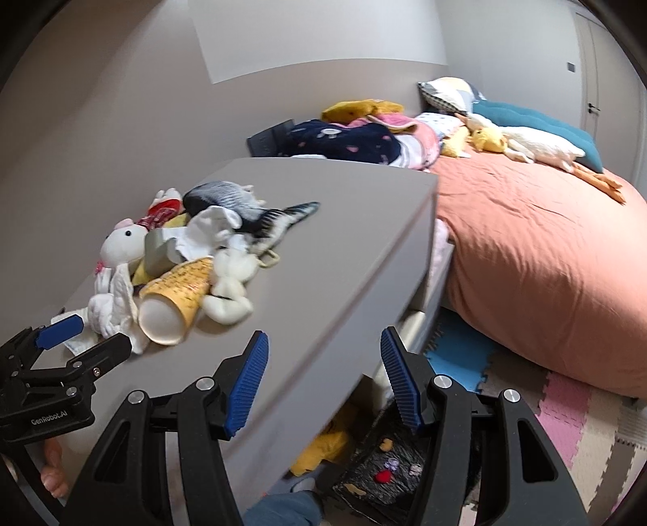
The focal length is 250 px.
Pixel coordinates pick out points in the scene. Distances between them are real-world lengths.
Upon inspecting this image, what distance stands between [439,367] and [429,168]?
2.578 ft

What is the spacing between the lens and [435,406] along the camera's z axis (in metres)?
0.07

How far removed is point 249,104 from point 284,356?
2.081 feet

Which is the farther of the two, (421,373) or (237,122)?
(237,122)

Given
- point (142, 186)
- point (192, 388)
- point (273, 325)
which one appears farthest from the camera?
point (142, 186)

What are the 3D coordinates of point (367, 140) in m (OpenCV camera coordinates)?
(0.095, -0.293, 0.489)

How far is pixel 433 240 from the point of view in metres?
0.39

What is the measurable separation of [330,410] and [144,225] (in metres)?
0.38

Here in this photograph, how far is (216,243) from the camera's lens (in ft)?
0.91

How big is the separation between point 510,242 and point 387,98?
3.032 ft

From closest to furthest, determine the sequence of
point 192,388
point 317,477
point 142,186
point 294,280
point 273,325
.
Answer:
point 192,388
point 273,325
point 294,280
point 142,186
point 317,477

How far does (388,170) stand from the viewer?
337 mm

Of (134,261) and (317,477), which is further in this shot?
(317,477)

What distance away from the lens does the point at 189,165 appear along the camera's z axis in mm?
475

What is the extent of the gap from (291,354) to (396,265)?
0.15 metres

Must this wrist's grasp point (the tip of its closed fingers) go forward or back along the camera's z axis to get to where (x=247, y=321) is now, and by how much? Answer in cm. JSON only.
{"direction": "forward", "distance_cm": 6.7}

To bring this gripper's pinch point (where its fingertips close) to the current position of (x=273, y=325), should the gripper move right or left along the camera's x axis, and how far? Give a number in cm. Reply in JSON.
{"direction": "left", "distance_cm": 4.0}

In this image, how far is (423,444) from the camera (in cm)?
61.4

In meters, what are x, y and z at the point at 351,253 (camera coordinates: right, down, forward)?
(0.025, -0.018, 0.229)

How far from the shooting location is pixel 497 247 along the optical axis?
584 mm

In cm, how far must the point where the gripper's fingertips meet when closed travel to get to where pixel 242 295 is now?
9.9

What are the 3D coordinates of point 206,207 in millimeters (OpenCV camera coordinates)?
(-152, -84, 289)

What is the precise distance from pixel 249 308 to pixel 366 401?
0.53 metres

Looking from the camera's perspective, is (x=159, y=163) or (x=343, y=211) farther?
(x=159, y=163)

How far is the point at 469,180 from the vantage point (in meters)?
0.80

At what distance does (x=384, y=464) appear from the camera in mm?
603

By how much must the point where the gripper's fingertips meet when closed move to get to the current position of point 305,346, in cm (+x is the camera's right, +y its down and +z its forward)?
(-1.4, 1.6, 4.2)
